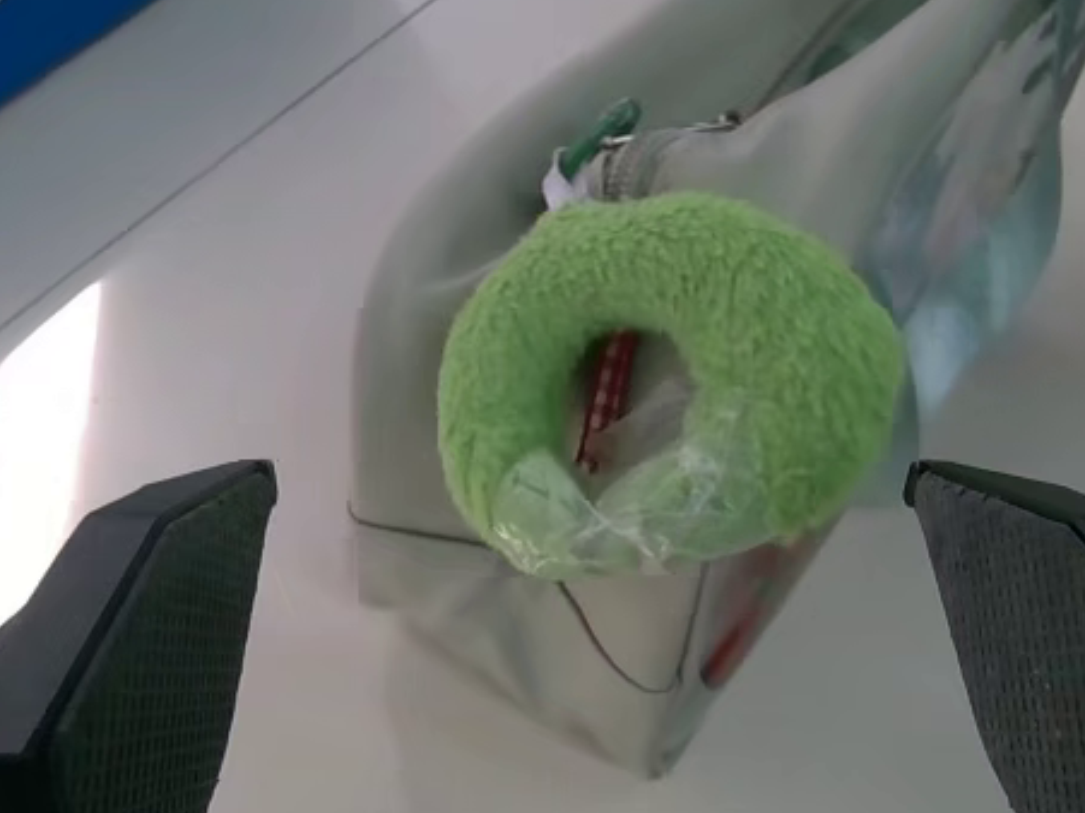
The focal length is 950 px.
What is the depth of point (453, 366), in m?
0.154
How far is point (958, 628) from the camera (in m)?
0.094
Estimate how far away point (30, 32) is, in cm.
39.2
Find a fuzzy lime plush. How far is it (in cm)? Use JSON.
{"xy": [783, 337], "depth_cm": 12.3}
